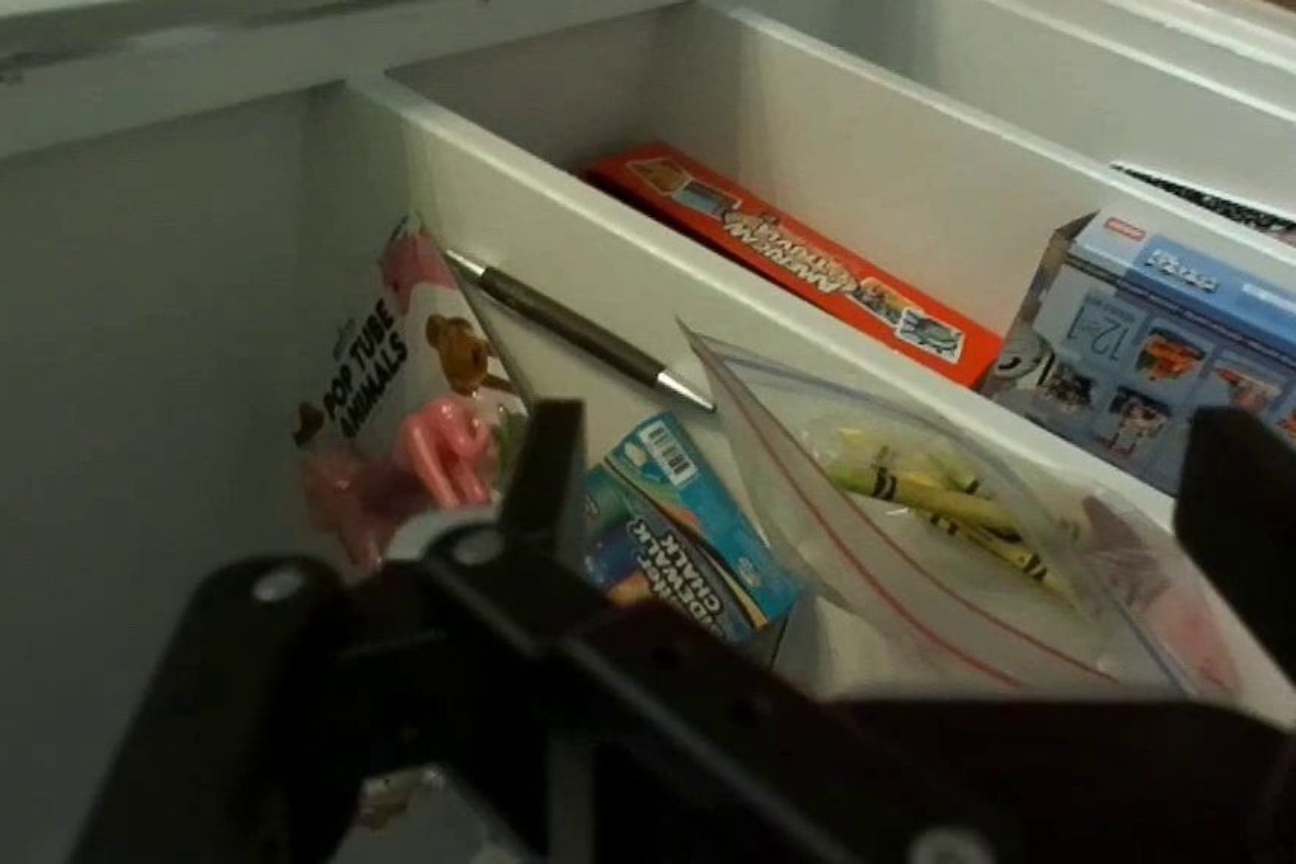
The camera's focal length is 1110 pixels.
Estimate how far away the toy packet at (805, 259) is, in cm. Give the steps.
True size ≈ 26.8 cm
Edges: (614, 155), (990, 361)
Size in pixels = √((990 − 614)² + (361 − 155)²) = 429 px
Depth = focal length × true size / size in pixels = 1110 × 26.8 / 429 = 69.3 cm
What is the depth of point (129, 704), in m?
0.596
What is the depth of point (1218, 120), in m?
0.841
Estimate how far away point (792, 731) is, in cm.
8.2
